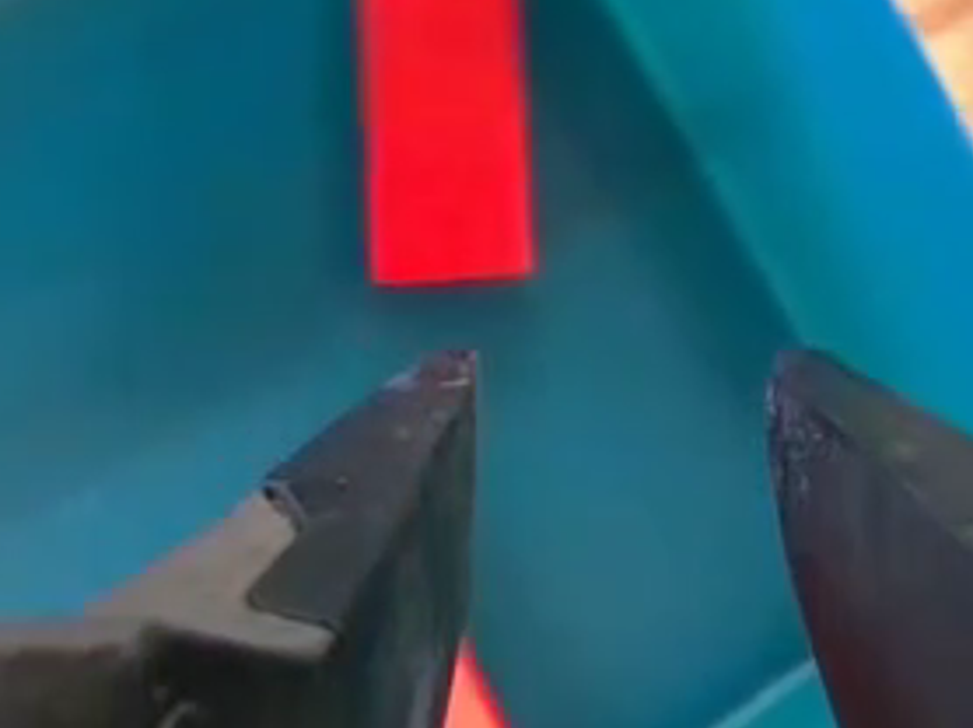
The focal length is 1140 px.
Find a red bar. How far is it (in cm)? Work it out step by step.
Position in the image: (446, 40)
Opposite edges: (360, 51), (524, 41)
Apparent size = sqrt((524 - 360)^2 + (51 - 41)^2) = 164 px
True size ≈ 2.6 cm
Depth = focal length * true size / apparent size = 1140 * 2.6 / 164 = 18.1 cm
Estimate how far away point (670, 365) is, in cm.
19.7
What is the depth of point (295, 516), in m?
0.070
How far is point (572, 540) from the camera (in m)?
0.191
